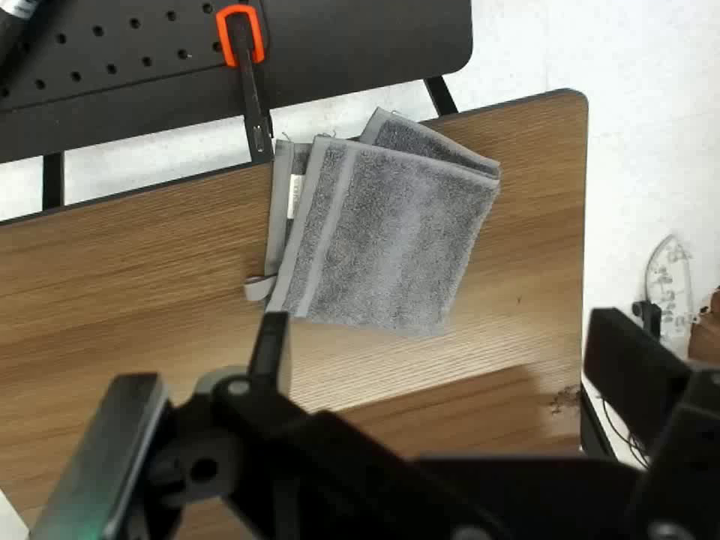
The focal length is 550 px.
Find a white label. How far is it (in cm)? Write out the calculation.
Location: (296, 182)
Edge pixels: (291, 218), (297, 175)
Size in the image = sqrt((297 - 291)**2 + (218 - 175)**2) = 43 px
Physical size ~ 3.7 cm
Distance = focal length * physical size / size in the image = 550 * 3.7 / 43 = 47.3 cm
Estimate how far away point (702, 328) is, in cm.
136.8
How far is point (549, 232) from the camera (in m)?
0.51
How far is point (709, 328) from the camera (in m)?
1.35
